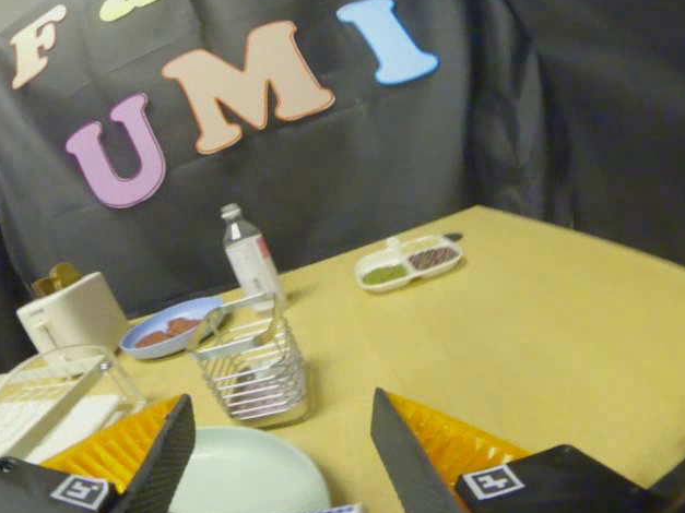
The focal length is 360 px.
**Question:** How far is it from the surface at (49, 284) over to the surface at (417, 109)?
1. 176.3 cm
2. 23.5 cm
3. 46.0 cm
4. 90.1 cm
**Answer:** 4. 90.1 cm

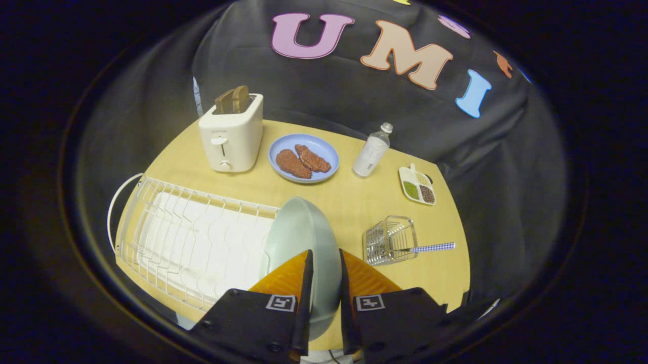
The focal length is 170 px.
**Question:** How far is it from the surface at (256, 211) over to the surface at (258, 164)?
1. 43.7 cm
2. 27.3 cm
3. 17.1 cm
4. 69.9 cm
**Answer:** 3. 17.1 cm

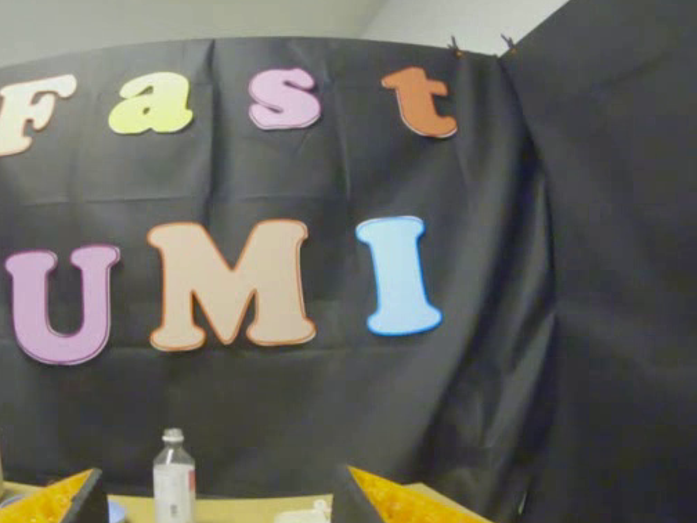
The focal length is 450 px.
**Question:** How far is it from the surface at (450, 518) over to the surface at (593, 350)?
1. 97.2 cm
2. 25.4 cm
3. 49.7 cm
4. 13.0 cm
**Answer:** 1. 97.2 cm

